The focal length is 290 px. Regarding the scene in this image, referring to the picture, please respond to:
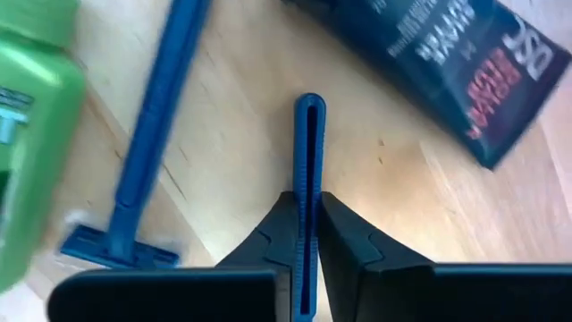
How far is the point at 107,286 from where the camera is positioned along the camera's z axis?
35 mm

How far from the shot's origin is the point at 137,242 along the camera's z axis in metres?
0.11

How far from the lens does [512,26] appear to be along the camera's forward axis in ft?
0.28

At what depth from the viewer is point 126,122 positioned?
0.10m

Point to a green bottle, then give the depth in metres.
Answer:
(26, 116), 0.079 metres

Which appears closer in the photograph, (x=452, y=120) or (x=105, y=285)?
(x=105, y=285)

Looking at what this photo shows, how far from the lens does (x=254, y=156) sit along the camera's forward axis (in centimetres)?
10.4

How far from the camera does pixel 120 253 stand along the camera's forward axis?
101mm

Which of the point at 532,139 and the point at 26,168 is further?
the point at 532,139

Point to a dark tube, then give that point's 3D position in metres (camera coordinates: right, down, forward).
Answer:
[429, 62], at (0.042, -0.029, 0.084)

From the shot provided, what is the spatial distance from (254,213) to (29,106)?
0.07 meters

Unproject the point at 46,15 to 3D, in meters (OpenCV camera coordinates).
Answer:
(-0.066, -0.040, 0.079)

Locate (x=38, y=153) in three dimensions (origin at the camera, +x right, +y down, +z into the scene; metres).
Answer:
(-0.071, -0.002, 0.083)

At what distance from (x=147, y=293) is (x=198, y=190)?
0.07 m

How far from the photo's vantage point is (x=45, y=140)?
8.3cm

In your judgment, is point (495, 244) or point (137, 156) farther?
point (495, 244)

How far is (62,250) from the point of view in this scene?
3.89 inches

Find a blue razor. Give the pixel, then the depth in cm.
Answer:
[309,134], 9.6 cm

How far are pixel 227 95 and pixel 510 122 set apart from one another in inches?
3.70

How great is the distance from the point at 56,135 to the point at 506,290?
11.1 cm
